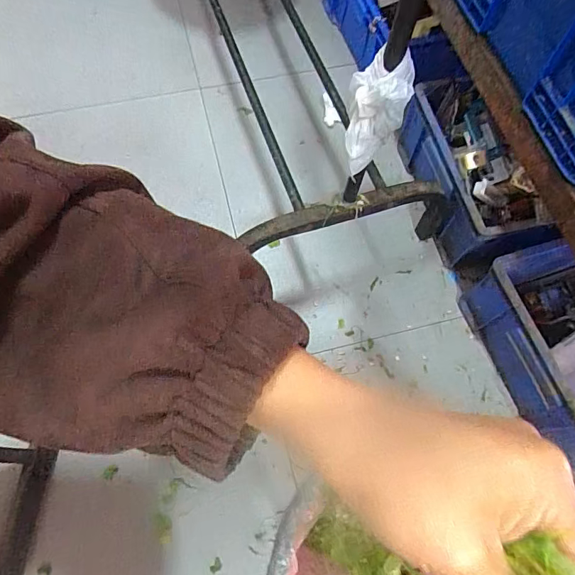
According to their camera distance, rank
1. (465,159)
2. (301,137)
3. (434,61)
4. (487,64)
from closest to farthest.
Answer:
(487,64) → (465,159) → (434,61) → (301,137)

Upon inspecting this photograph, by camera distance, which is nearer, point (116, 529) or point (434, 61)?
point (116, 529)

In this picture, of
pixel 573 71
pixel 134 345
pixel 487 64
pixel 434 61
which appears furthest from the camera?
pixel 434 61

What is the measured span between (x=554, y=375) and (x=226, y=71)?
0.813m

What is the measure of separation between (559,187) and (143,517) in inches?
26.58

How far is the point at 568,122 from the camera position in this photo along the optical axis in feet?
1.530

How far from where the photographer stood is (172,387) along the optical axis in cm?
16.6

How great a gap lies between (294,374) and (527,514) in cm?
9.1

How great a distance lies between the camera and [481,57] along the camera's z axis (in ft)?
1.899

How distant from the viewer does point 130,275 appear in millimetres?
182

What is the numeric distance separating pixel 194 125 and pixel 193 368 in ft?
2.841

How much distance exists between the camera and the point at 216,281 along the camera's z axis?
0.589 ft

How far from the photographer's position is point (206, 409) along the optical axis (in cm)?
16.7

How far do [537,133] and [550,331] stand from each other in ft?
1.180

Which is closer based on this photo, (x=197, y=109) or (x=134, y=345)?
(x=134, y=345)

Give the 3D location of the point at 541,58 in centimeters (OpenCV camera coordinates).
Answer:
(28.1, -25.3, 48.4)

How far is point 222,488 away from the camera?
0.622 meters

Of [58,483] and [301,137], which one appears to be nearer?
[58,483]

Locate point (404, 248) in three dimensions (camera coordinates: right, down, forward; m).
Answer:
(0.210, -0.071, 0.787)

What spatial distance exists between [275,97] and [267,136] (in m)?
0.318

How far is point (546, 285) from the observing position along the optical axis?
2.467 feet

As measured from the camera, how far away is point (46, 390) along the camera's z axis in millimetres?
163

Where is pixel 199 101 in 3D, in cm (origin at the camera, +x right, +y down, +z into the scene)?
(-18.0, -38.2, 90.1)
